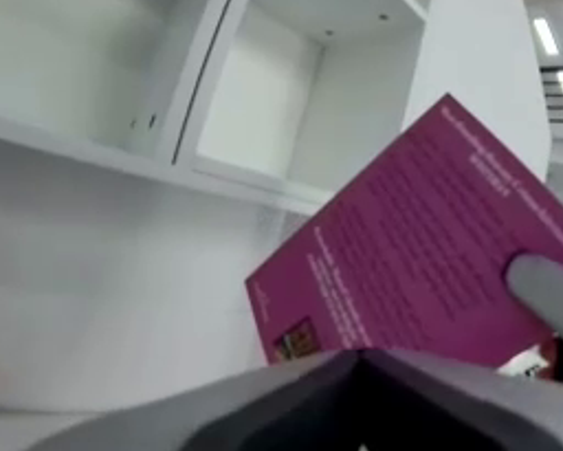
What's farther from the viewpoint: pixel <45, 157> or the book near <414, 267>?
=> Of pixel <45, 157> and the book near <414, 267>, the one sitting further away is pixel <45, 157>.
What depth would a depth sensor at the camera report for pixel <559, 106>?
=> Pixel <559, 106> appears at a camera distance of 293.9 cm.
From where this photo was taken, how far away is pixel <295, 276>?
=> Pixel <295, 276> is at a depth of 25.2 cm.
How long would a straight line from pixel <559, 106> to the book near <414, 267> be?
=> Pixel <559, 106> and the book near <414, 267> sit about 446.0 cm from each other.
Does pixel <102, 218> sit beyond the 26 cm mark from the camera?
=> yes
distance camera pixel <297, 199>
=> From the viewpoint of this photo, pixel <297, 199> is 36.2 cm away.
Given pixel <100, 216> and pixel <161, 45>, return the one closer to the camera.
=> In the comparison between pixel <100, 216> and pixel <161, 45>, the closer to the camera is pixel <161, 45>.
